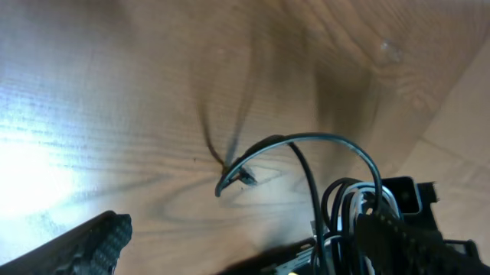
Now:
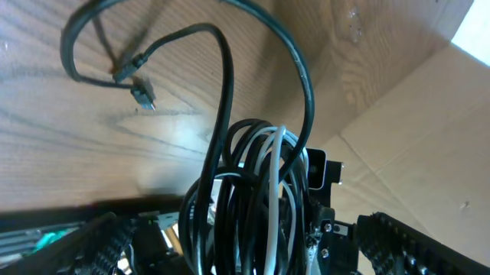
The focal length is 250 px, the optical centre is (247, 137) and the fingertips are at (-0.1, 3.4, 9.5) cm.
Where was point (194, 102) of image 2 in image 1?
[280, 167]
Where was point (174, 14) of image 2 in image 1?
[252, 118]
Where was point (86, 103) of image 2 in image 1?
[211, 197]
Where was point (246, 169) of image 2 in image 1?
[343, 229]
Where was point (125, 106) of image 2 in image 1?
[234, 189]
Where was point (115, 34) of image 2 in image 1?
[220, 147]
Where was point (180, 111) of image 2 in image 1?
[271, 177]
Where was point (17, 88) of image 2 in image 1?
[177, 202]
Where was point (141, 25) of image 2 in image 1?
[233, 134]
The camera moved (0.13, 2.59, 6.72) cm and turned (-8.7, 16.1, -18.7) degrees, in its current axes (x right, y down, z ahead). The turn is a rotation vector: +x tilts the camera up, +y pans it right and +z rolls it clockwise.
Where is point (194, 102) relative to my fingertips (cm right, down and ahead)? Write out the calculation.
Match in image 1: (280, 167)
Lens distortion: small
Corrected for the turn = (280, 167) rotated by (8.7, -16.1, 18.7) degrees = (205, 127)
Shift in y = 127 - 102 = 25 px
Pixels from centre = 127 - 137 = -10 px
Depth = (focal length * move down - pixels from centre * move ahead) / shift = (250 * 2.59 - (-10) * 6.72) / 25 = (647.5 - (-67.2)) / 25 = 714.7 / 25 = 28.6 cm
Right of the camera = (x - centre x) * depth / focal length = (194 - 247) * 28.6 / 250 = -6.1 cm
Down from the camera = (y - centre y) * depth / focal length = (102 - 137) * 28.6 / 250 = -4.0 cm
Offset = (right, down, depth) - fingertips = (-6.1, -4.0, 28.6) - (-0.1, 3.4, 9.5) = (-6.0, -7.4, 19.1) cm
Would closing now pinch that exact spot? no
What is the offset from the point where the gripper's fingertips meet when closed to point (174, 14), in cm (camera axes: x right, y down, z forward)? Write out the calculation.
Match in image 1: (252, 118)
Lens distortion: small
Corrected for the turn = (252, 118) rotated by (8.7, -16.1, 18.7) degrees = (193, 69)
Shift in y = 69 - 14 = 55 px
Pixels from centre = 69 - 137 = -68 px
Depth = (focal length * move down - pixels from centre * move ahead) / shift = (250 * 2.59 - (-68) * 6.72) / 55 = (647.5 - (-456.96)) / 55 = 1104.46 / 55 = 20.1 cm
Right of the camera ~ -5.8 cm
Down from the camera ~ -10.1 cm
Offset = (right, down, depth) - fingertips = (-5.8, -10.1, 20.1) - (-0.1, 3.4, 9.5) = (-5.7, -13.5, 10.6) cm
Would closing now pinch that exact spot? no
